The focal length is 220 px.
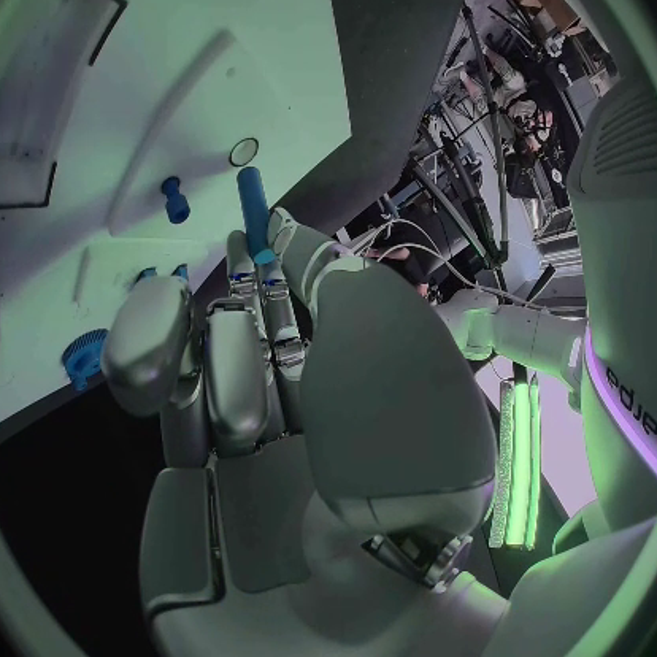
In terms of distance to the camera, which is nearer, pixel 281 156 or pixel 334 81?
pixel 334 81

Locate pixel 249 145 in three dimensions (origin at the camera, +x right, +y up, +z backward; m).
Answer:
(-0.052, 0.097, -0.115)

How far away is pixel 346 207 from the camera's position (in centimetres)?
43.8

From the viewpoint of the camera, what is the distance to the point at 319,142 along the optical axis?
0.172m

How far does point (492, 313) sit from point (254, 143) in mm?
452

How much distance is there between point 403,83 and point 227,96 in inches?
7.34

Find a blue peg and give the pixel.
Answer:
(251,211)

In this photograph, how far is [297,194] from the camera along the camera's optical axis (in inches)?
9.54

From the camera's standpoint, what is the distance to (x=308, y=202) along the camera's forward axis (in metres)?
0.289

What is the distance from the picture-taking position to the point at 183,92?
0.188 ft

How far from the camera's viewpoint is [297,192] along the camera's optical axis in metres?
0.240

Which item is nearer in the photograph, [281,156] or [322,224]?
[281,156]

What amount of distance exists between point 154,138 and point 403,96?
24.5 cm

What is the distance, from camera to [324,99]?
124mm

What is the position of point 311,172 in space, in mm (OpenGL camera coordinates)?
(-19, 143, -217)

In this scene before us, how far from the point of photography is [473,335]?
0.374m

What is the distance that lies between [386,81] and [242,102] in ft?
0.473

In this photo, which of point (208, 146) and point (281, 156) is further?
point (281, 156)
